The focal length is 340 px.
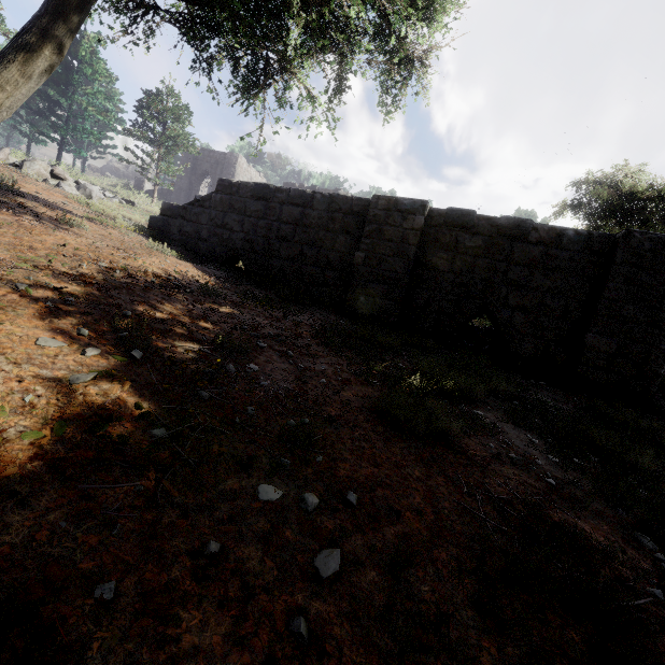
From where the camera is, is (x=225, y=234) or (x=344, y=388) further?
(x=225, y=234)

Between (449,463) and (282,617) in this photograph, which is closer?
(282,617)

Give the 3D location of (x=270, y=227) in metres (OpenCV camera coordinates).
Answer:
(-1.69, -2.86, 9.34)

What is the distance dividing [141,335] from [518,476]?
11.3 ft

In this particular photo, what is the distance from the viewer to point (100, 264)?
4.50m

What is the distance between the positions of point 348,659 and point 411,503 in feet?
3.51

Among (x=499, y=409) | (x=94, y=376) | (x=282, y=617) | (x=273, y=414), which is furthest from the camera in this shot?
(x=499, y=409)

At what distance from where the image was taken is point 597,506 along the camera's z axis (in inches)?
113

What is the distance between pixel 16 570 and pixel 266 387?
2099 mm

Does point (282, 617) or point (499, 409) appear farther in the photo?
point (499, 409)

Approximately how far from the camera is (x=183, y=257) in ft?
27.1

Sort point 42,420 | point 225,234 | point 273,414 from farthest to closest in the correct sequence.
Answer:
point 225,234 → point 273,414 → point 42,420

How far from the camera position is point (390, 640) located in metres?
1.32

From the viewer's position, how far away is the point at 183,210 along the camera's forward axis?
10.2 m

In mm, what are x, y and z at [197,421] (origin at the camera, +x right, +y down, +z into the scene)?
(-850, 555, 2150)

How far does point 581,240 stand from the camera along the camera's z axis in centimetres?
707

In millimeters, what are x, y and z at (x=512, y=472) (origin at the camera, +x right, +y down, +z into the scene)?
(1492, 1162, 2873)

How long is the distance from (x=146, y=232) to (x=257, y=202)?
3.39 metres

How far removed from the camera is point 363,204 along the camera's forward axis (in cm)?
850

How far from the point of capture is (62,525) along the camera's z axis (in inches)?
49.5

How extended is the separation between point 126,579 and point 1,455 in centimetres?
77

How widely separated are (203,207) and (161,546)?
10.2m

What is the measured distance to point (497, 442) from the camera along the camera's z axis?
11.6 ft
